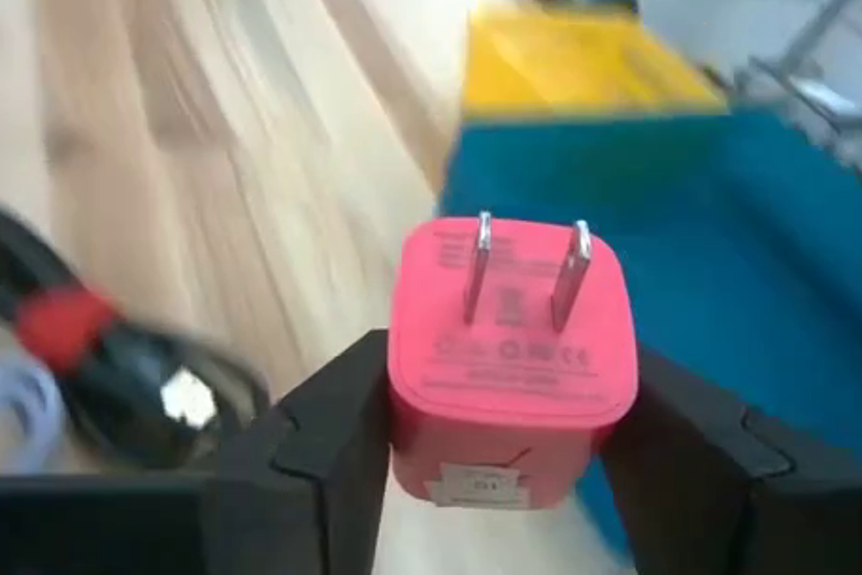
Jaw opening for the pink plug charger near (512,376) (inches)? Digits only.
1.3
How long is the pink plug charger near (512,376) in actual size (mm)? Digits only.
49
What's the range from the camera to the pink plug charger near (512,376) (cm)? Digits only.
8.1
